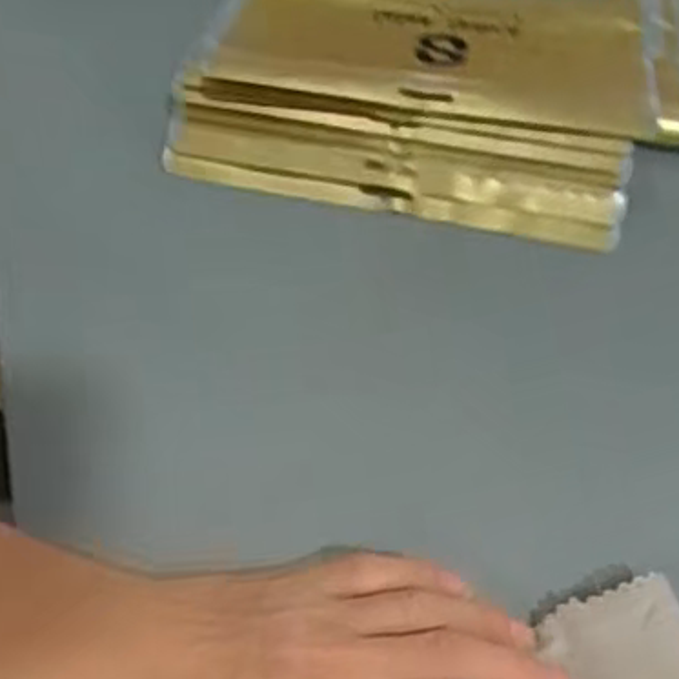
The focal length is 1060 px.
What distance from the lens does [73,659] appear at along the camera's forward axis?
35.5 cm

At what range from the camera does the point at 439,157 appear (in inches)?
22.16

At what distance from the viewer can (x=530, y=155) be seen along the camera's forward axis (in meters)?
0.556

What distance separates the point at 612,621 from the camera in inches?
15.32

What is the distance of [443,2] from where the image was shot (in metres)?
0.635

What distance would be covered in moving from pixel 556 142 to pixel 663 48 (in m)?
0.139

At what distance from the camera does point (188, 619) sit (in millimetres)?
370

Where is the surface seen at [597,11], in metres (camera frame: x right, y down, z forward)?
(0.160, -0.203, 0.641)

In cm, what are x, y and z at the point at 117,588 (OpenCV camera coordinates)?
(-7.6, 8.6, 37.8)

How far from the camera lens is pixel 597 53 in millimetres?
625

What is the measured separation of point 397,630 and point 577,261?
0.264 m

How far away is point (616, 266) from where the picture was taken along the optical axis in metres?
0.564

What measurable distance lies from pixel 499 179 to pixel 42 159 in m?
0.614

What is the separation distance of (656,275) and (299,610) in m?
0.297

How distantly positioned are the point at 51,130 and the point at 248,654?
2.471 ft

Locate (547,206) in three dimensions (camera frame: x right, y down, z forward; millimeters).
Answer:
(111, -71, 557)

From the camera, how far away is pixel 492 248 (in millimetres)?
571
